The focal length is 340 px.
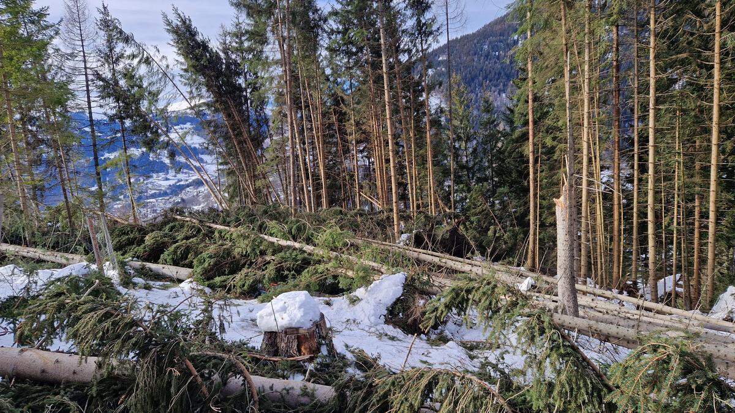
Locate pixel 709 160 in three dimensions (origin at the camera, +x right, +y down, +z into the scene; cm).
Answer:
(1020, -137, 1010)

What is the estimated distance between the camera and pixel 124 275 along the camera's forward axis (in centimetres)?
561

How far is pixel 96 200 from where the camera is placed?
10.7 m

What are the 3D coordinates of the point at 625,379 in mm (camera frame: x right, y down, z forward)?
(1323, 891, 1740)

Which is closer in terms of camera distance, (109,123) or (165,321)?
(165,321)

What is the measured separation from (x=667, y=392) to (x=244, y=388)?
8.38 ft

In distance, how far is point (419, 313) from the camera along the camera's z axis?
493cm

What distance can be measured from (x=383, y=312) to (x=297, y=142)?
32.3 ft

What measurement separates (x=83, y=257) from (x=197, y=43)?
472 inches

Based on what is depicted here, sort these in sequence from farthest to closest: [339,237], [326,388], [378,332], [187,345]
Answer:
1. [339,237]
2. [378,332]
3. [326,388]
4. [187,345]

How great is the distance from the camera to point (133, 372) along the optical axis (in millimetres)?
2287

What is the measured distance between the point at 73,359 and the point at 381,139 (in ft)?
49.1

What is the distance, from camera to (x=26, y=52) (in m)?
9.52

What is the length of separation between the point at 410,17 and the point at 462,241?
8.19 m

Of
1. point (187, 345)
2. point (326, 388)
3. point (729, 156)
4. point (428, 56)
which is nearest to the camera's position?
point (187, 345)

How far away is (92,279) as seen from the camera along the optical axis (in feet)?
11.3

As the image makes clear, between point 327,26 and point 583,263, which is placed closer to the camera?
point 583,263

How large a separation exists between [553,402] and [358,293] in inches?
146

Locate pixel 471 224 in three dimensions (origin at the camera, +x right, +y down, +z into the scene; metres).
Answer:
(4.62, 0.79, 15.08)

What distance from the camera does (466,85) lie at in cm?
2217

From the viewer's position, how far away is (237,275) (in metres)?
6.19

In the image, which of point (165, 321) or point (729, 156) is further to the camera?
point (729, 156)

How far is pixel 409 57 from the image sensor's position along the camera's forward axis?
14.9m
